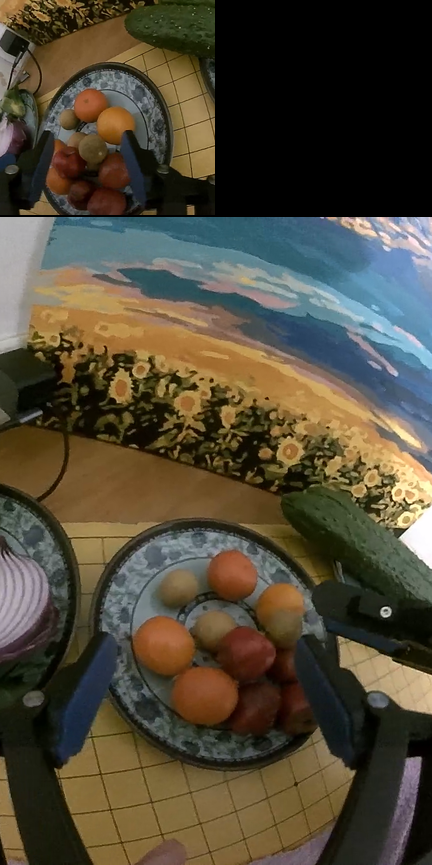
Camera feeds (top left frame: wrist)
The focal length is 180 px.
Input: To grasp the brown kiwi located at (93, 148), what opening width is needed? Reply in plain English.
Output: A grasp on the brown kiwi located at (93, 148) requires a jaw opening of about 25 millimeters.
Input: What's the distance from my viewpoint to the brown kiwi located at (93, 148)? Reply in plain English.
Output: The brown kiwi located at (93, 148) appears at a camera distance of 141 millimeters.
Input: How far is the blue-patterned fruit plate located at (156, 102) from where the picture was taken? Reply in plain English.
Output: The camera depth at the blue-patterned fruit plate located at (156, 102) is 144 millimeters.
